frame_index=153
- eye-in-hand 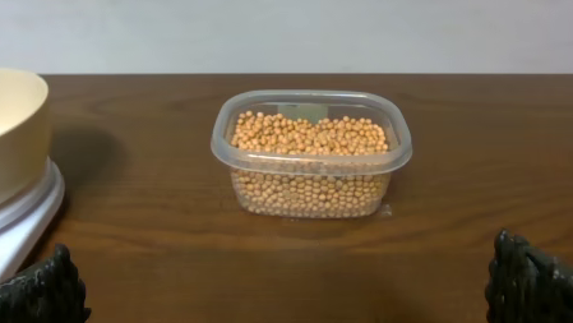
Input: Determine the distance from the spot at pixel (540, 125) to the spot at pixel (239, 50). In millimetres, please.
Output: about 401 millimetres
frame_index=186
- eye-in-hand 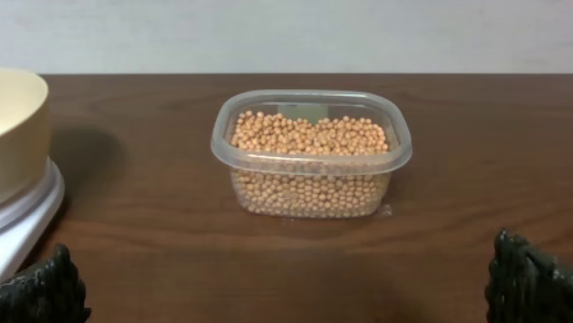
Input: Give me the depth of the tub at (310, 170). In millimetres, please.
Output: about 303 millimetres
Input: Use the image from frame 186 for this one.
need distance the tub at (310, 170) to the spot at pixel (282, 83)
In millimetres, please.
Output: about 306 millimetres
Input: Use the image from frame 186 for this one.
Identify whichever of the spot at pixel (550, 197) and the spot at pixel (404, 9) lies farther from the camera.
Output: the spot at pixel (404, 9)
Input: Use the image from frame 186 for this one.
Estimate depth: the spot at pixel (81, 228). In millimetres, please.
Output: about 346 millimetres
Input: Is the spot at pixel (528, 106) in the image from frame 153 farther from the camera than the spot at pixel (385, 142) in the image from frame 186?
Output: yes
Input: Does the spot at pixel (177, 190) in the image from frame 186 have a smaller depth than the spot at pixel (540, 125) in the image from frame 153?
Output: yes
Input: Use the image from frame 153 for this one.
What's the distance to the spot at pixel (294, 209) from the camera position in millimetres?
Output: about 346 millimetres
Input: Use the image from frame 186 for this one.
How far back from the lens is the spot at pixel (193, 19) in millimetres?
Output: about 566 millimetres
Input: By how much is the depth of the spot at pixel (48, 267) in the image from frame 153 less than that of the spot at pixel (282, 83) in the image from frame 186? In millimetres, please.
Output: 497 millimetres
